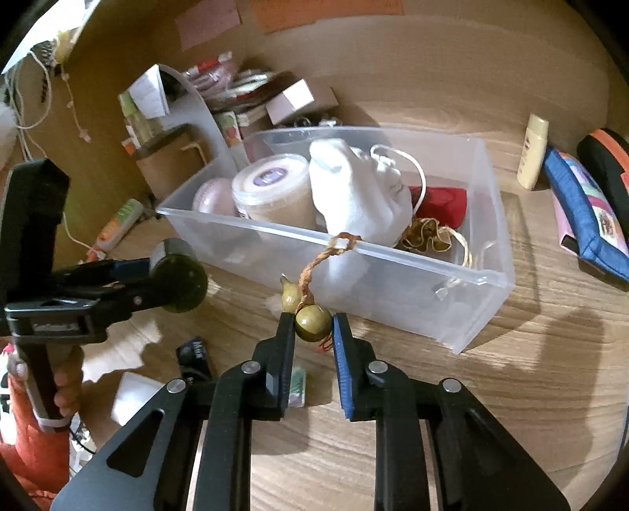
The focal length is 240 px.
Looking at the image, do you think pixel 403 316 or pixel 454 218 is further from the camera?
pixel 454 218

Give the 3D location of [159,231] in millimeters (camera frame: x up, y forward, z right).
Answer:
(44, 305, -221)

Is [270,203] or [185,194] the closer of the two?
[270,203]

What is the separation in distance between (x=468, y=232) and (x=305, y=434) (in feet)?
0.608

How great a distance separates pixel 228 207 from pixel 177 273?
0.093 m

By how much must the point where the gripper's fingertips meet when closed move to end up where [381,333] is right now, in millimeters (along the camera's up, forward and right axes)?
(-12, 24, 46)

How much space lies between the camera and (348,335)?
0.319ft

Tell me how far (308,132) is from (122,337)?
0.298 meters

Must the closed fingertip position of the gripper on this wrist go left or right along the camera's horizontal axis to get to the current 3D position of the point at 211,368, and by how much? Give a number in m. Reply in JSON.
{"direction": "left", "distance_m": 0.074}

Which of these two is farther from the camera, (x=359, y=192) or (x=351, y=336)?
(x=359, y=192)

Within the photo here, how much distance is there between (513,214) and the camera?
0.196m

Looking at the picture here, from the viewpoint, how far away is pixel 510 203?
0.207 meters

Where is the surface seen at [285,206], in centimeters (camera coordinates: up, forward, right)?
(4.0, 17.4, -1.8)

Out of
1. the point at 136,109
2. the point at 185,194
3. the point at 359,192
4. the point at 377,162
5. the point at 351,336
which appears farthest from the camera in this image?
the point at 136,109

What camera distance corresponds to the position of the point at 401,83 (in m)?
0.242

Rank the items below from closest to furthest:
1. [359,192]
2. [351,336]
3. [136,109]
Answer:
[351,336] < [359,192] < [136,109]

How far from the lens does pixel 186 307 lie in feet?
0.472

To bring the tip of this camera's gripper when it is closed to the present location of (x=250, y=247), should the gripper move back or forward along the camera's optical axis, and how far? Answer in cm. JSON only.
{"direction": "forward", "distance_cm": 2.6}

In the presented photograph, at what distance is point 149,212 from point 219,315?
28.7 centimetres

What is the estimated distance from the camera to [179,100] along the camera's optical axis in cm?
24.3

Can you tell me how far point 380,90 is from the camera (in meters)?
0.262

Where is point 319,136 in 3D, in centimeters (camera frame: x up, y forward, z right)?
(13.4, 23.6, 0.9)

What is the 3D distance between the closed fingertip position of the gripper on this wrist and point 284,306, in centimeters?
1.9

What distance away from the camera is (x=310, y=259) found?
5.24 inches

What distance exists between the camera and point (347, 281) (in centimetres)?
13.4

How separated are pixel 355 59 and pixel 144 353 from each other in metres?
0.420

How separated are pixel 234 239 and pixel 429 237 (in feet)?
0.462
